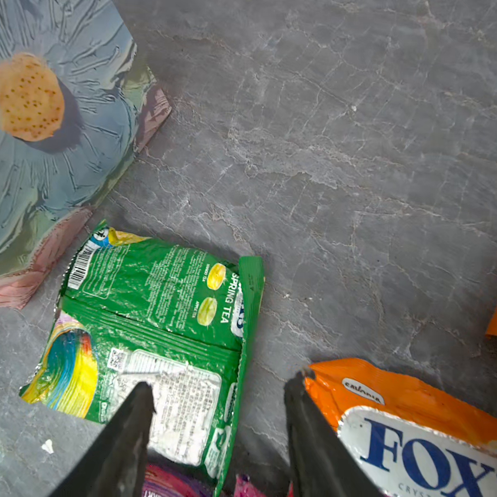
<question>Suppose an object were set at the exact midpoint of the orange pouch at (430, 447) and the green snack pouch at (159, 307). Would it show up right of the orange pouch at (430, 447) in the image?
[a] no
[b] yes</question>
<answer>a</answer>
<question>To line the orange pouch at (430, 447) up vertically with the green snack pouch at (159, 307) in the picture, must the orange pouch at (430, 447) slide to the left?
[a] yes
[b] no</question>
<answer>a</answer>
